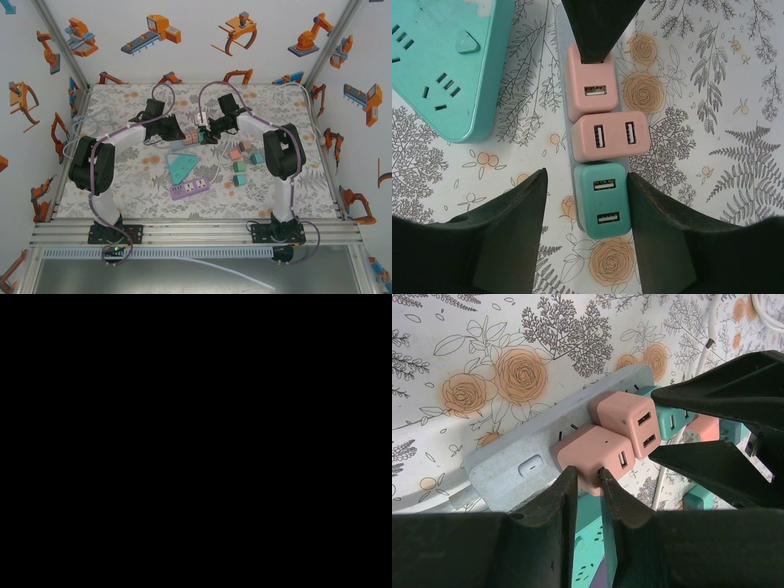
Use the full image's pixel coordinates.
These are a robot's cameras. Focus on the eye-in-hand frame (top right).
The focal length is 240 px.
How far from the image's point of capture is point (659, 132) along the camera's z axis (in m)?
0.217

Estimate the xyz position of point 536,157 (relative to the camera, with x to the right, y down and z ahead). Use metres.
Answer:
(-0.043, 0.010, 0.198)

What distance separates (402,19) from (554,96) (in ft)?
0.363

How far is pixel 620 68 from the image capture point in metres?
0.215

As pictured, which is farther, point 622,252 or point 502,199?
point 622,252

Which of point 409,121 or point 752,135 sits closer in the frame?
point 409,121

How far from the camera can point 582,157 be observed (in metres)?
0.129

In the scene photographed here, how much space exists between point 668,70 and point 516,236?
0.197 m

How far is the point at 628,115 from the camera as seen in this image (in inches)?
5.23

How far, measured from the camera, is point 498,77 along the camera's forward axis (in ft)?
0.590

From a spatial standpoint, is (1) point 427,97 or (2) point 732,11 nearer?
(1) point 427,97

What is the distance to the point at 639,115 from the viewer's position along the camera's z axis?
133mm

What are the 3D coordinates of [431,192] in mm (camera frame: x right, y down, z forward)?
(-121, 35, 183)

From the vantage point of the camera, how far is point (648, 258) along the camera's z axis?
0.094m

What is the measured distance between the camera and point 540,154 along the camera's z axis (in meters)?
0.198

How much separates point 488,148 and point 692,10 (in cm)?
22.8

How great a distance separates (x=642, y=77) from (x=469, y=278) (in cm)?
20.0
